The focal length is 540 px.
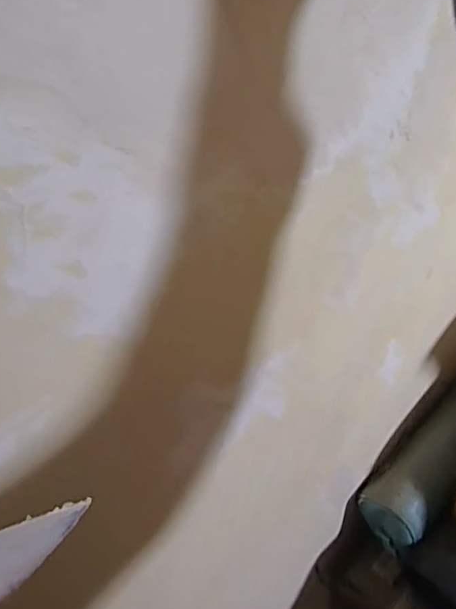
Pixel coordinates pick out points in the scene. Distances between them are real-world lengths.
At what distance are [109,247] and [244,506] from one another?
345 millimetres

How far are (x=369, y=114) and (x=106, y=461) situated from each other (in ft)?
0.932

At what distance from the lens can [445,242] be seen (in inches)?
21.49

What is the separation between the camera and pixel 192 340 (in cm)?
34.5

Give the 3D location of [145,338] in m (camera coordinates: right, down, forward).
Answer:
(-0.046, 0.019, 0.312)

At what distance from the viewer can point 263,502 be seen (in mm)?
544

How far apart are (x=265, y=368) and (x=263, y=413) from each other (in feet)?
0.158

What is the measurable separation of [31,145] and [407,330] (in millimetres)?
461

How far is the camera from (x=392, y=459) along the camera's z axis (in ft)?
2.371

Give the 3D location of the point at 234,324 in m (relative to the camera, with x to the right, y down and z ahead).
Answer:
(0.005, 0.014, 0.370)

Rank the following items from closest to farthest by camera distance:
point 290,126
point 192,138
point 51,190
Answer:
point 51,190 → point 192,138 → point 290,126

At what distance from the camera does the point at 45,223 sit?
0.773 ft

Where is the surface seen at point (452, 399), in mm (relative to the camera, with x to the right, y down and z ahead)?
(325, 137, 753)

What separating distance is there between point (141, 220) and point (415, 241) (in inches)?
12.14

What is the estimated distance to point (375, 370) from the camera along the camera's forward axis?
0.567 metres

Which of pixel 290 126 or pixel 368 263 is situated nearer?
pixel 290 126

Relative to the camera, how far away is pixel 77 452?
324 millimetres

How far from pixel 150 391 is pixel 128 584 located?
0.186 meters

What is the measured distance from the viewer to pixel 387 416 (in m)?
0.660

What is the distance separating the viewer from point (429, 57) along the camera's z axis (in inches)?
14.70

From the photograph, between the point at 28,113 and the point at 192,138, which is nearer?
the point at 28,113

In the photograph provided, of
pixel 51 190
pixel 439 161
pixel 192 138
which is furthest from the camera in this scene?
pixel 439 161

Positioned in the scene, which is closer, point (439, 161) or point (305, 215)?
point (305, 215)
